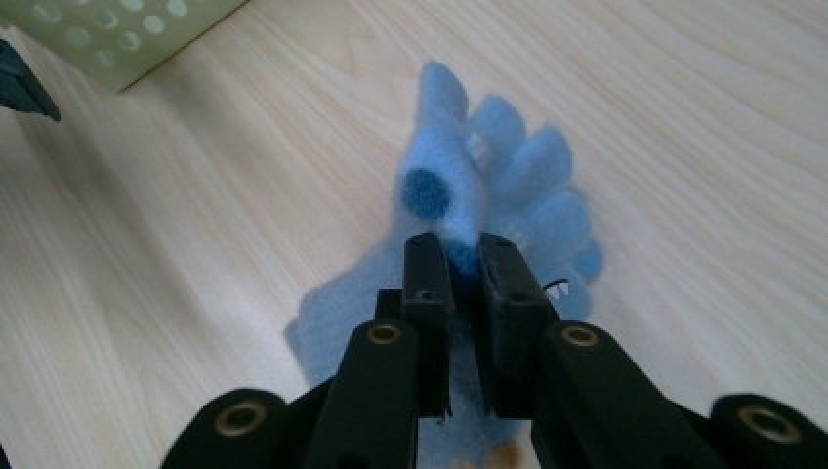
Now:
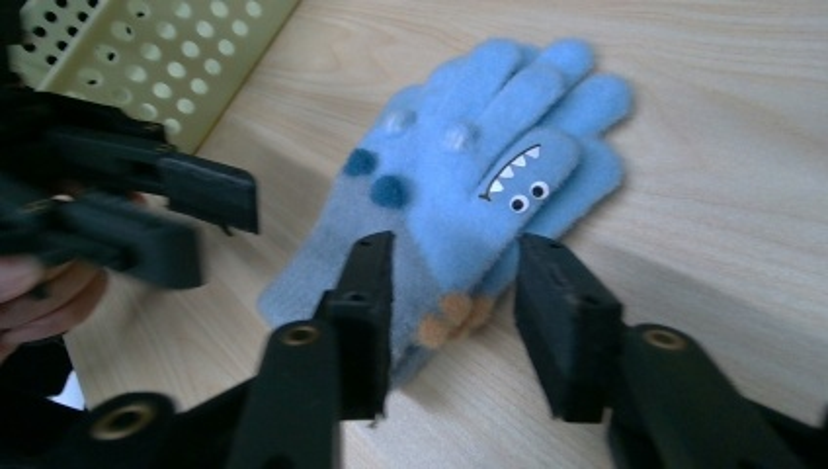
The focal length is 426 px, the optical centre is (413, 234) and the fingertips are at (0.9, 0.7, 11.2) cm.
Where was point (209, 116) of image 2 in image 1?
[153, 58]
